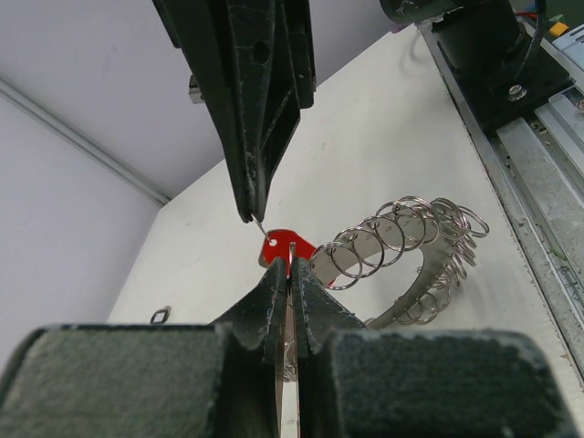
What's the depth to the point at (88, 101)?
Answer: 77.2 cm
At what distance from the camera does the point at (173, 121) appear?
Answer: 78.8 cm
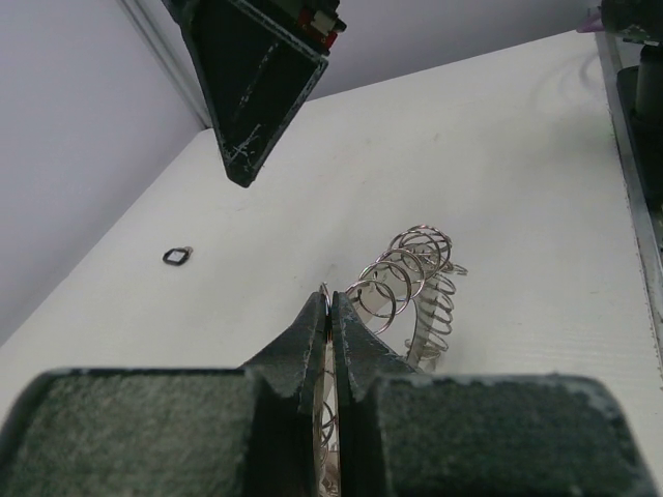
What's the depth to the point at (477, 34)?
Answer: 60.0 cm
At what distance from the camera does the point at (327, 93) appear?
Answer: 74.3 cm
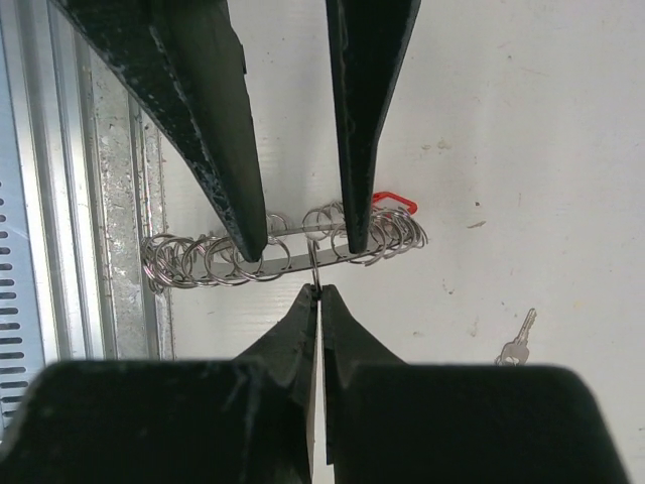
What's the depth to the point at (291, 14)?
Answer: 26.4 cm
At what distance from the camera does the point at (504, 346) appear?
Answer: 32.7 cm
